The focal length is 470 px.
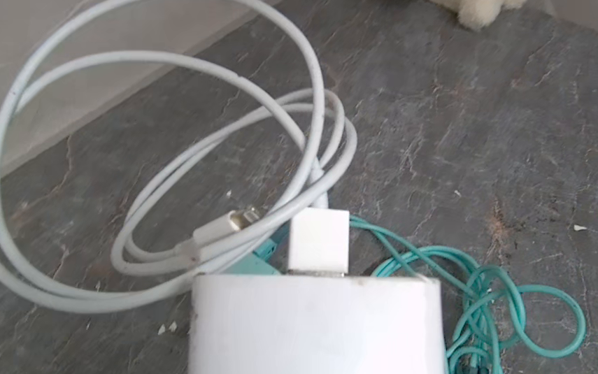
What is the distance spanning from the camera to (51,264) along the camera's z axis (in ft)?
1.122

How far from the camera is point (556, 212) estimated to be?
330mm

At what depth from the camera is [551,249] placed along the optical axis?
312 mm

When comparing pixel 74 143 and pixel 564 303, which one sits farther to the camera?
pixel 74 143

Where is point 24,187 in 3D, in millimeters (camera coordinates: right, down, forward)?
(-221, 2, 393)

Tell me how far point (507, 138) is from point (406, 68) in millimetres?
119

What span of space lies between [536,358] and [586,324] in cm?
4.1

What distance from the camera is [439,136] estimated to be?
0.390m

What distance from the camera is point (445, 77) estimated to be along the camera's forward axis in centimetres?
43.9

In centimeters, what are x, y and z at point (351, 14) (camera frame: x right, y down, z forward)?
(5.9, -17.4, 51.8)

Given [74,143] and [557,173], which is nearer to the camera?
[557,173]

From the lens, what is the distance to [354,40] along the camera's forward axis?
1.599ft

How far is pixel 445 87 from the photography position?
0.429m

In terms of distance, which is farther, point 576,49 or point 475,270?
point 576,49

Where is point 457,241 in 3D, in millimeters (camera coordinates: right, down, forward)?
(113, 36, 323)

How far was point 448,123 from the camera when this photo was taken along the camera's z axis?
0.399m

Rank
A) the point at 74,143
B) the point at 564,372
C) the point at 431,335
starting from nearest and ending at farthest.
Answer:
the point at 431,335, the point at 564,372, the point at 74,143

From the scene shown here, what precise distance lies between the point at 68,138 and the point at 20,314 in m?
0.162

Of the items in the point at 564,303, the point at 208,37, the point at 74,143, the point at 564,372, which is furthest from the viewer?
the point at 208,37

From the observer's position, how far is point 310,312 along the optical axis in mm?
86

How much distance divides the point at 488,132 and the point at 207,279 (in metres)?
0.354

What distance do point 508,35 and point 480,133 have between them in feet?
0.467

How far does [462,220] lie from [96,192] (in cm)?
28.4
